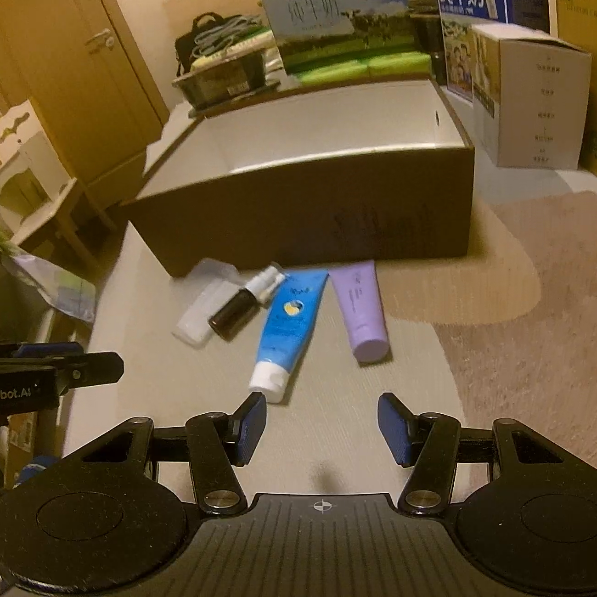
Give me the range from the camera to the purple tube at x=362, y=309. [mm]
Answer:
Roughly 271 mm.
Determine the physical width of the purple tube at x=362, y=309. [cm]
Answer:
Something like 3.2 cm.
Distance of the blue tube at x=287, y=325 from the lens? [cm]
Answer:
The blue tube at x=287, y=325 sits about 29.5 cm away.
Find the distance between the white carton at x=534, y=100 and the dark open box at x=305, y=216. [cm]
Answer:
About 32.4 cm.
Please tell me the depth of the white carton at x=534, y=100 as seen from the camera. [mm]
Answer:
It's 296 mm away.
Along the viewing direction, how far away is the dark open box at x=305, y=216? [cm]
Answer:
29.6 cm from the camera.
